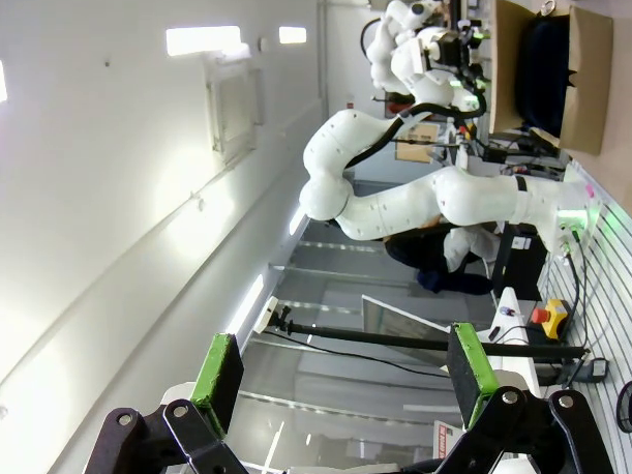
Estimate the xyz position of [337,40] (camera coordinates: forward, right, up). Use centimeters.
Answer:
(544.7, 33.7, 310.8)

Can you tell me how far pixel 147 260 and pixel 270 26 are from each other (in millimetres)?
2848

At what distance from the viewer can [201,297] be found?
110.87 inches

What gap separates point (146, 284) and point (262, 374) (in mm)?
1451

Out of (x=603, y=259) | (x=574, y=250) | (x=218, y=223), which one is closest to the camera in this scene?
(x=603, y=259)

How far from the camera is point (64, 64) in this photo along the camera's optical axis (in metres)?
1.318

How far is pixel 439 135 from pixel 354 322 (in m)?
2.022

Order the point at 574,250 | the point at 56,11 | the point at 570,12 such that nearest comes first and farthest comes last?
1. the point at 570,12
2. the point at 574,250
3. the point at 56,11

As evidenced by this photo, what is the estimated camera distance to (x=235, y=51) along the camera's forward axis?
9.703ft

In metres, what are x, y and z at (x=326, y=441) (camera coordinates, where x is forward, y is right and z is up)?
(2.554, 0.074, -1.530)

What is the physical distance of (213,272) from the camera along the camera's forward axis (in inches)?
118.09

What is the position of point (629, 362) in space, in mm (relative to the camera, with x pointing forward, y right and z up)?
(505, 590, -235)

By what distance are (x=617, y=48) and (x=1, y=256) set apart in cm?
191.5

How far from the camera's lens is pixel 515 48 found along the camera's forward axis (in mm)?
549

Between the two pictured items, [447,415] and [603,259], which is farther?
[447,415]

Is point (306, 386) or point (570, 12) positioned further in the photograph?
point (306, 386)

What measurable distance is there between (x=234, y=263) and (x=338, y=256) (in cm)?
180.5

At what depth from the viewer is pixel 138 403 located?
202.9 centimetres

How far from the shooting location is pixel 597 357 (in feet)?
2.062

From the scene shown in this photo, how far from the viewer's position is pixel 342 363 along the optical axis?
3236 mm

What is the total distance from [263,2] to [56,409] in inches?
151.89

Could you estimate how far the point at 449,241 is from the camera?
2701 millimetres

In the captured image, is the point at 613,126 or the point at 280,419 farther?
the point at 280,419
